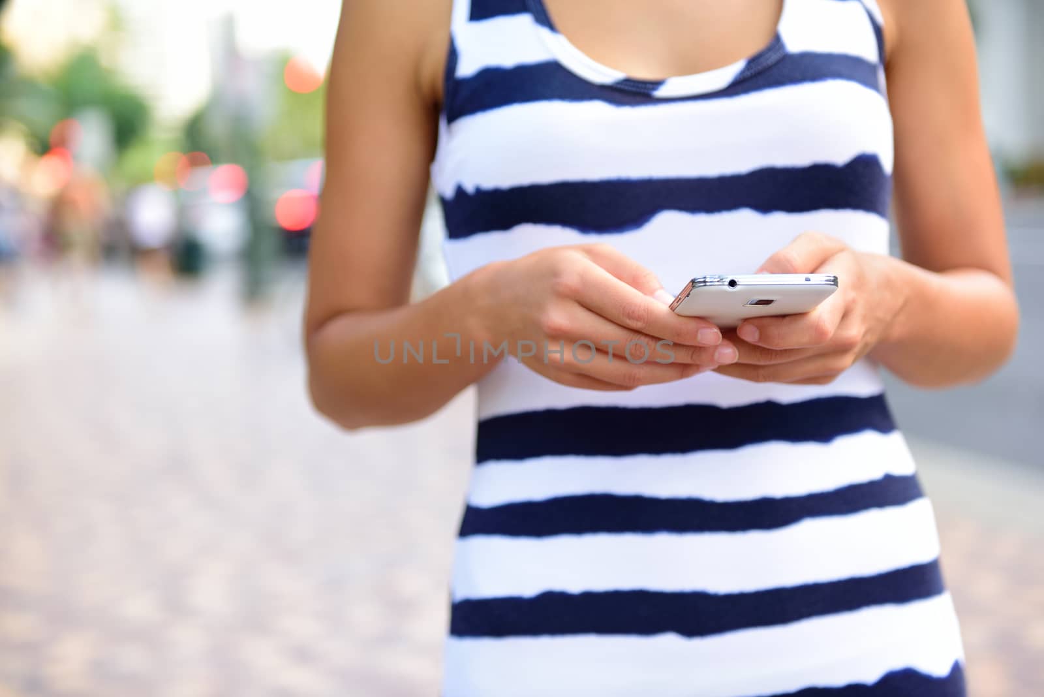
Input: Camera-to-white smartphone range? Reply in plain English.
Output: 97.5 centimeters or so.
